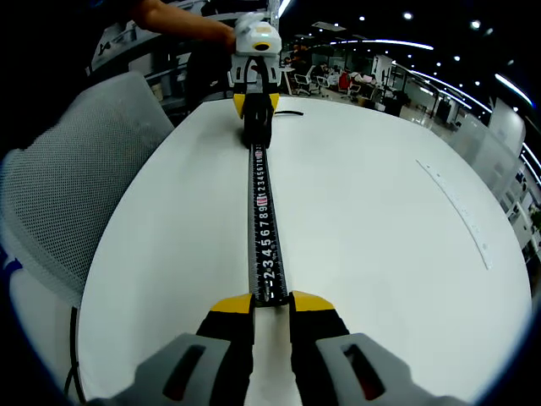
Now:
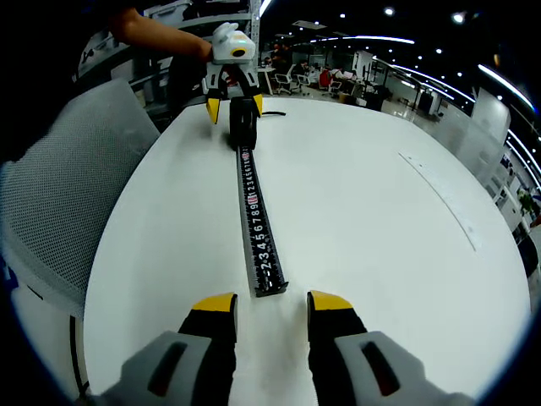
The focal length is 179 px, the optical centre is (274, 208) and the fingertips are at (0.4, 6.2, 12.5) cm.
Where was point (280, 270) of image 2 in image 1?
[284, 282]
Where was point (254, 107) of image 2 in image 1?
[269, 105]
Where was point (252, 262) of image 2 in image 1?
[254, 270]
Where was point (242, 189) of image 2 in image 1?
[251, 189]
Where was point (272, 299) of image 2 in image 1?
[273, 310]
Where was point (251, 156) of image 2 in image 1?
[264, 155]
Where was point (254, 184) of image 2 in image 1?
[265, 185]
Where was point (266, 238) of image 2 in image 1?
[272, 245]
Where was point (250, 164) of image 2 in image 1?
[263, 163]
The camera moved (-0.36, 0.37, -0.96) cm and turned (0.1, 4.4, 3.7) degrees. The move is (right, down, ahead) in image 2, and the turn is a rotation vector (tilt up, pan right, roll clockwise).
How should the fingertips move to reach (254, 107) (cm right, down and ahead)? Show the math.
Match in image 1: (269, 105)
Lens distortion: too large to triangulate
Depth by eye ~ 25.4 cm
Right of the camera ~ -3.3 cm
Down from the camera ~ -16.2 cm
Offset = (right, down, depth) - fingertips = (-3.3, -16.2, 25.4) - (0.4, 6.2, 12.5) = (-3.7, -22.4, 12.9) cm
If I closed now, would that point be between the fingertips? no
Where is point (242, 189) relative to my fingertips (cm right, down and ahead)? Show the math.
Match in image 1: (251, 189)
Lens distortion: small
With the camera's turn undone = (251, 189) rotated by (-0.1, -4.4, -3.7) degrees = (236, 191)
Disparity in x = 236 - 242 = -6 px, too small to triangulate
Depth by eye ~ 20.8 cm
Right of the camera = (x - centre x) * depth / focal length = (242 - 274) * 20.8 / 179 = -3.7 cm
Down from the camera = (y - centre y) * depth / focal length = (189 - 208) * 20.8 / 179 = -2.2 cm
Offset = (right, down, depth) - fingertips = (-3.7, -2.2, 20.8) - (0.4, 6.2, 12.5) = (-4.1, -8.4, 8.3) cm
If I closed now, would that point be between the fingertips? no
